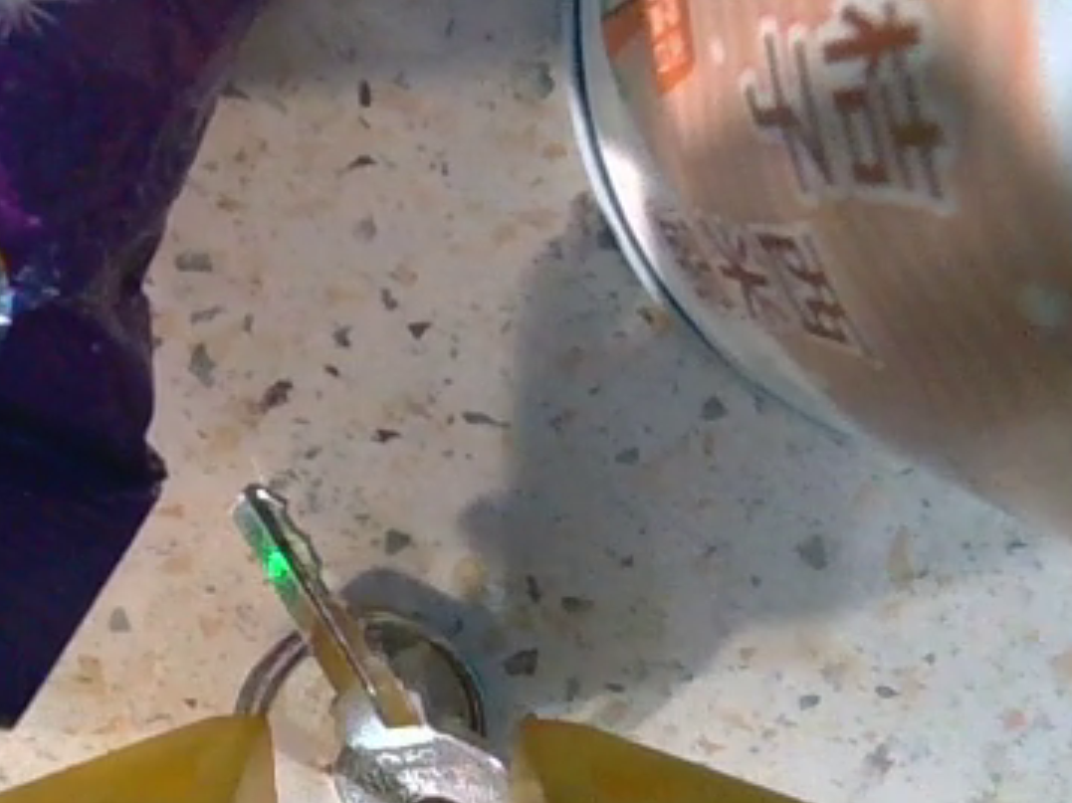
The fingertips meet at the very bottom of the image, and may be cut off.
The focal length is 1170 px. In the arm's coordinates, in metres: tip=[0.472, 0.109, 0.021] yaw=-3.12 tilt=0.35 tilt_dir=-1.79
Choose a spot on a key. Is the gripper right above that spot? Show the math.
Key: pixel (416, 777)
Spot straight below the gripper: (386, 780)
Error right in the image ~ 0.002 m
Error up in the image ~ 0.000 m
Image right, in the arm's axes = (cos(yaw), sin(yaw)) = (cos(-3.12), sin(-3.12)) = (-1.000, -0.022)
Image up, in the arm's axes = (-sin(yaw), cos(yaw)) = (0.022, -1.000)
Move = error right * image right + error up * image up = 0.002 * (-1.000, -0.022) + 0.000 * (0.022, -1.000) = (-0.002, 0.000) m
Goal = tip + move = (0.472, 0.109) + (-0.002, 0.000) = (0.470, 0.109) m
Length of the move = sqrt((-0.002)**2 + 0.000**2) = 0.002 m
Lined up (within 0.02 m)? 0.002 < 0.02, so yes
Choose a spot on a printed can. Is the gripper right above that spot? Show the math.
Printed can: pixel (849, 88)
Spot straight below the gripper: (386, 780)
Error right in the image ~ 0.016 m
Error up in the image ~ 0.051 m
Image right, in the arm's axes = (cos(yaw), sin(yaw)) = (cos(-3.12), sin(-3.12)) = (-1.000, -0.022)
Image up, in the arm's axes = (-sin(yaw), cos(yaw)) = (0.022, -1.000)
Move = error right * image right + error up * image up = 0.016 * (-1.000, -0.022) + 0.051 * (0.022, -1.000) = (-0.015, -0.051) m
Goal = tip + move = (0.472, 0.109) + (-0.015, -0.051) = (0.457, 0.058) m
Length of the move = sqrt((-0.015)**2 + (-0.051)**2) = 0.053 m
Lined up (within 0.02 m)? 0.053 >= 0.02, so no
